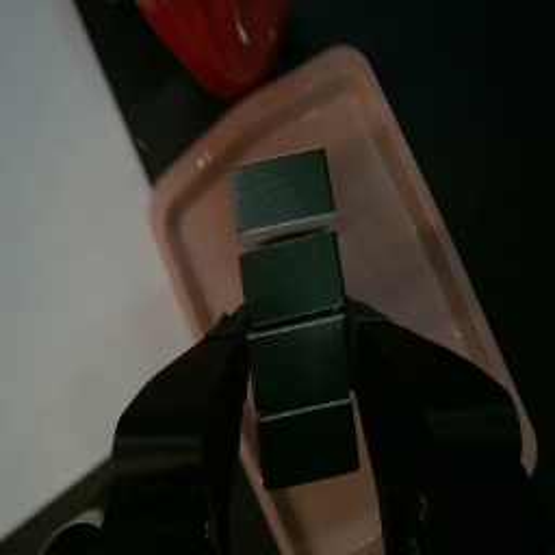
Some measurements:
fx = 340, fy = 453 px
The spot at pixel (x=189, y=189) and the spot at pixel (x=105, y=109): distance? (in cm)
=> About 7.3 centimeters
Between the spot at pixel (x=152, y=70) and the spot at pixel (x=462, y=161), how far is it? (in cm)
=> About 20.1 centimeters
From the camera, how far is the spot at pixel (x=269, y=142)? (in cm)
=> About 21.1 centimeters
